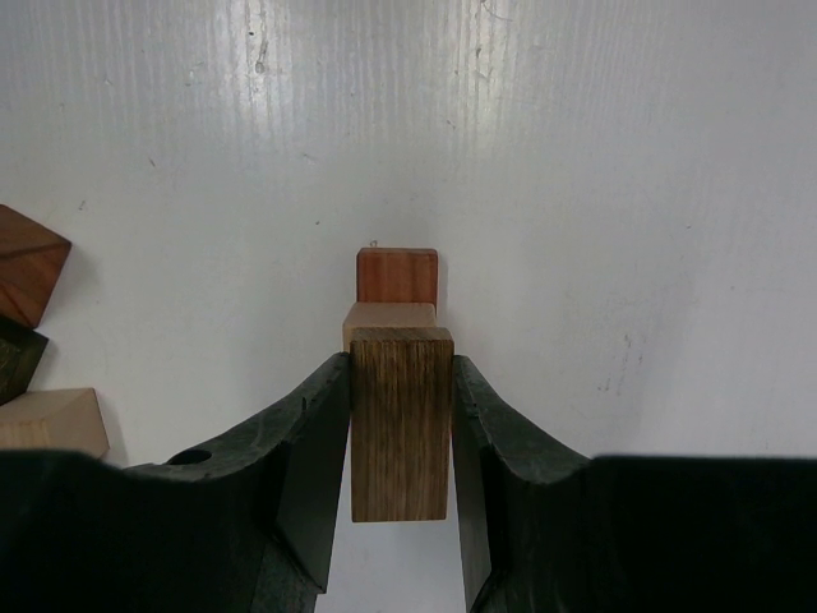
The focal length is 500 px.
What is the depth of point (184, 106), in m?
0.181
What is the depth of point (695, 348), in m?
0.206
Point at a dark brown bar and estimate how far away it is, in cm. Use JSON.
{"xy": [402, 436], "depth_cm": 14.7}
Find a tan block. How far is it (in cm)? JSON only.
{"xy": [389, 316], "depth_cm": 16.7}
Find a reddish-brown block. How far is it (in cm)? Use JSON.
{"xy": [397, 273], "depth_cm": 18.4}
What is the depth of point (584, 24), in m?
0.174
